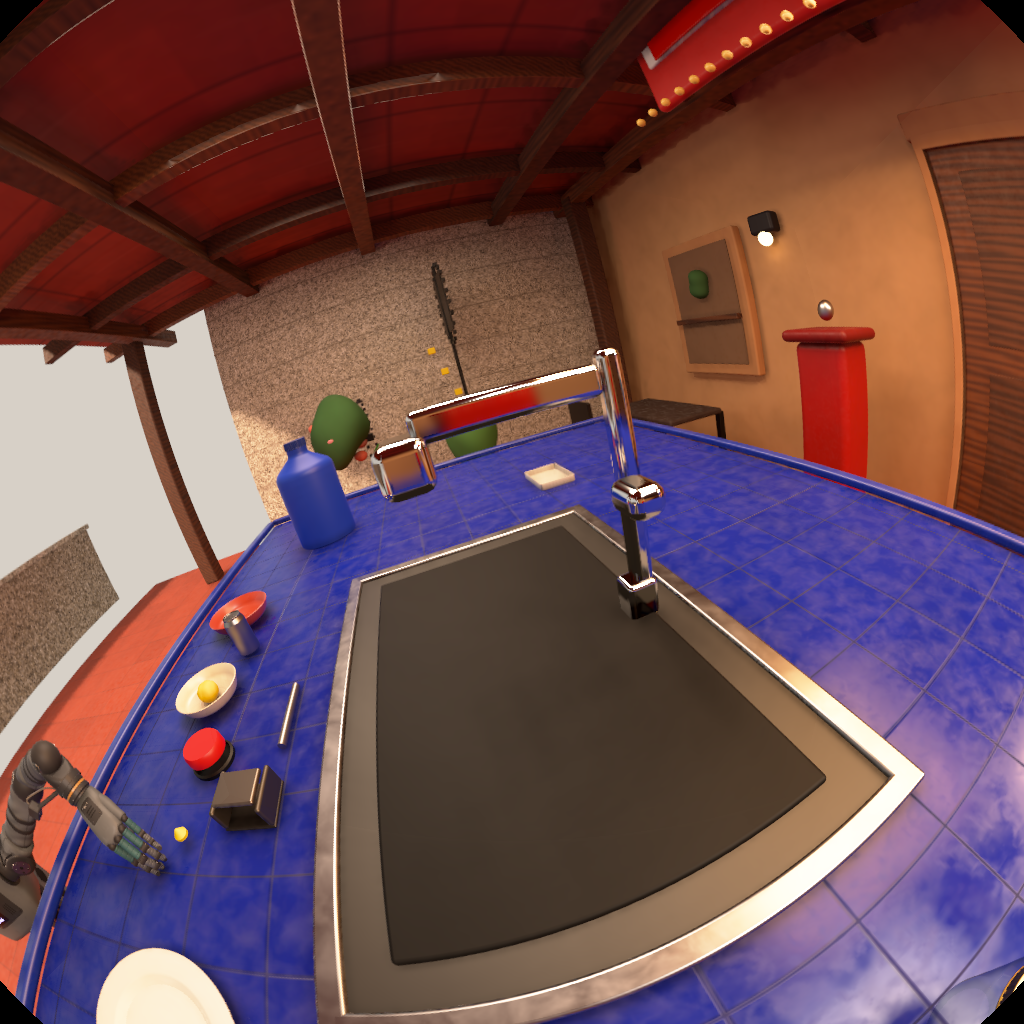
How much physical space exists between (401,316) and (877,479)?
498.5 cm

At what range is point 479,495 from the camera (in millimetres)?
1691

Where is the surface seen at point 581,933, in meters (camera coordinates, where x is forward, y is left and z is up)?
(0.265, -0.070, -0.426)

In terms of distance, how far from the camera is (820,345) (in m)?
1.66

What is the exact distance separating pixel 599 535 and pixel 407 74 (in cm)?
264.1

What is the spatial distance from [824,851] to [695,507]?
3.158 feet

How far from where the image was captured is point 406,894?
1.082 feet

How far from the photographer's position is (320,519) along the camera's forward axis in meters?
1.54

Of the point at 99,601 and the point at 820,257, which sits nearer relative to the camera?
the point at 820,257

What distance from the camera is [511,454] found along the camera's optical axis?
7.260ft

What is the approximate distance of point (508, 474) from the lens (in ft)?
6.14

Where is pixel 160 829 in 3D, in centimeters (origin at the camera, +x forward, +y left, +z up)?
(40.1, 63.3, -57.2)

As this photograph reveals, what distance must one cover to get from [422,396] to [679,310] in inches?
120.66

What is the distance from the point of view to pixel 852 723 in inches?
14.47

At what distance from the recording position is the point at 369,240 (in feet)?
12.14

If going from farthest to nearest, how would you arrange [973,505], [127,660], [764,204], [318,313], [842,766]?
1. [318,313]
2. [127,660]
3. [764,204]
4. [973,505]
5. [842,766]

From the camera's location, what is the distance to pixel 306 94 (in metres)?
1.26

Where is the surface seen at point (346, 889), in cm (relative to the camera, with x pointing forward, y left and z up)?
(34.0, 20.6, -46.9)

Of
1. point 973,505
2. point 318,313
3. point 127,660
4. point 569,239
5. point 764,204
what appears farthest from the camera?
point 569,239

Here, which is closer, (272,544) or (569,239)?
(272,544)

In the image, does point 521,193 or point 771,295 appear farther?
point 521,193

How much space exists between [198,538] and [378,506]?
149.68 inches

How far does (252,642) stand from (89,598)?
6671 mm
